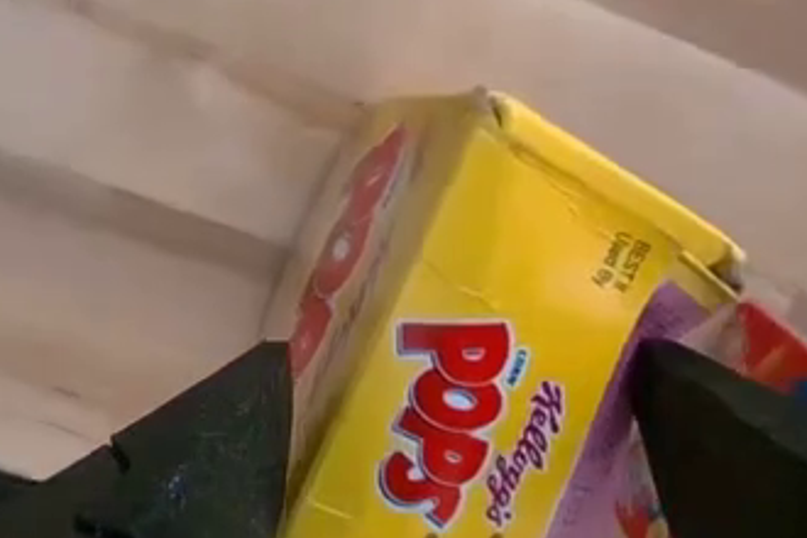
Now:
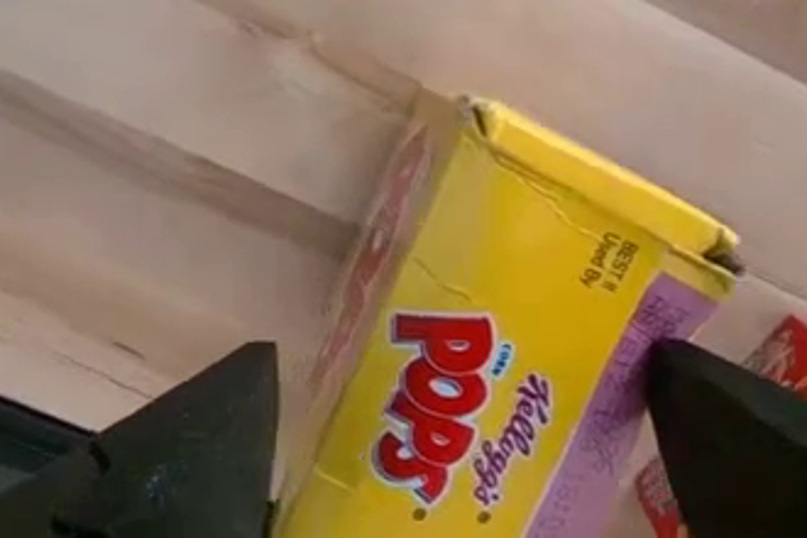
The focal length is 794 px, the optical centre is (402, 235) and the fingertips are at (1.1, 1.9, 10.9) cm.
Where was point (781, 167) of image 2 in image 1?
[720, 148]
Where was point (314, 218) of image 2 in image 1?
[245, 243]
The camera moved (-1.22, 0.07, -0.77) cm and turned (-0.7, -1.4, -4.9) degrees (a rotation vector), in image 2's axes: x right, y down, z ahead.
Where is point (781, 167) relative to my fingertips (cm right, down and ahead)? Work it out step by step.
In image 1: (720, 148)
Lens distortion: small
Corrected for the turn = (720, 148) rotated by (0.7, 1.4, 4.9) degrees = (750, 166)
Parallax in x = 750 - 781 = -31 px
Pixels from centre = 750 - 402 = 348 px
Depth = (focal length * move right - pixels from centre * move ahead) / parallax = (794 * (-1.22) - 348 * (-0.77)) / (-31) = (-968.68 - (-267.96)) / (-31) = -700.72 / (-31) = 22.6 cm
Right of the camera = (x - centre x) * depth / focal length = (781 - 402) * 22.6 / 794 = 10.8 cm
Down from the camera = (y - centre y) * depth / focal length = (167 - 235) * 22.6 / 794 = -1.9 cm
Offset = (right, down, depth) - fingertips = (10.8, -1.9, 22.6) - (1.1, 1.9, 10.9) = (9.7, -3.8, 11.7) cm
Is that point where the fingertips would close? no
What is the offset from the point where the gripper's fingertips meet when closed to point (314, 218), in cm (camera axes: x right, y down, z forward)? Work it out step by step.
In image 1: (245, 243)
Lens distortion: small
Corrected for the turn = (245, 243) rotated by (0.7, 1.4, 4.9) degrees = (265, 221)
Parallax in x = 265 - 314 = -49 px
Pixels from centre = 265 - 402 = -137 px
Depth = (focal length * move right - pixels from centre * move ahead) / parallax = (794 * (-1.22) - (-137) * (-0.77)) / (-49) = (-968.68 - 105.49) / (-49) = -1074.17 / (-49) = 21.9 cm
Right of the camera = (x - centre x) * depth / focal length = (314 - 402) * 21.9 / 794 = -2.4 cm
Down from the camera = (y - centre y) * depth / focal length = (218 - 235) * 21.9 / 794 = -0.5 cm
Offset = (right, down, depth) - fingertips = (-2.4, -0.5, 21.9) - (1.1, 1.9, 10.9) = (-3.5, -2.4, 11.0) cm
Is that point where the fingertips would close? no
